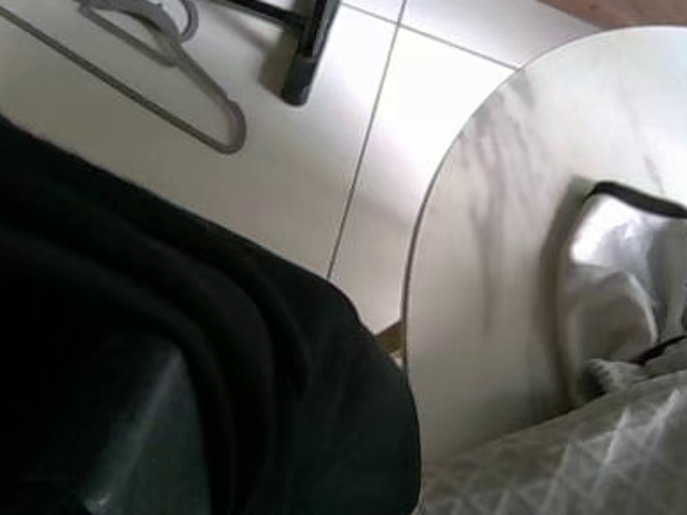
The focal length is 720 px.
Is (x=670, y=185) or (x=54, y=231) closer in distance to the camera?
(x=54, y=231)

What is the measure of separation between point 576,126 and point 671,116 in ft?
0.288

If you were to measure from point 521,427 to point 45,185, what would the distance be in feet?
1.129

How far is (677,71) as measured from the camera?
514 mm

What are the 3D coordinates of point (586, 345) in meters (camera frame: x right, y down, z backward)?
(0.136, 0.049, -0.392)

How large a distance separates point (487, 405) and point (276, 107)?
0.624 metres

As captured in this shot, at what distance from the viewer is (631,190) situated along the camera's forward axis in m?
0.448

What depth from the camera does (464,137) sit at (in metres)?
0.434

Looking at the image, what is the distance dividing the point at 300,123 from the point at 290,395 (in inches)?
33.41

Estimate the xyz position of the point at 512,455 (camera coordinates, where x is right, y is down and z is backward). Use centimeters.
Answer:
(7.9, 9.2, -32.9)

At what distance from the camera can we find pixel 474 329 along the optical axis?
39.2 centimetres

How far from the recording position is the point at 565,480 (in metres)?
0.313

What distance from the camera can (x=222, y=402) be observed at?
0.074m

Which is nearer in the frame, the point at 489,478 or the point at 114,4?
the point at 489,478

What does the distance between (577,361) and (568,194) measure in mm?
111

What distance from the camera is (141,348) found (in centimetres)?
6.9

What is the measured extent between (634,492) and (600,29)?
99.7 centimetres

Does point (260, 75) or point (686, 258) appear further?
point (260, 75)

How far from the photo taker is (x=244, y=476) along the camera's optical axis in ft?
0.266

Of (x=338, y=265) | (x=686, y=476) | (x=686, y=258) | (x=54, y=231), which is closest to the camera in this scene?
(x=54, y=231)

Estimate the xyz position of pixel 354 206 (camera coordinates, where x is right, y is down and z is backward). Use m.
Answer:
(0.014, -0.064, -0.889)

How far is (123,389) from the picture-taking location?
0.064 m

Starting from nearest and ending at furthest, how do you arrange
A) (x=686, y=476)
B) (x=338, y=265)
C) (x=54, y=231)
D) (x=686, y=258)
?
(x=54, y=231)
(x=686, y=476)
(x=686, y=258)
(x=338, y=265)
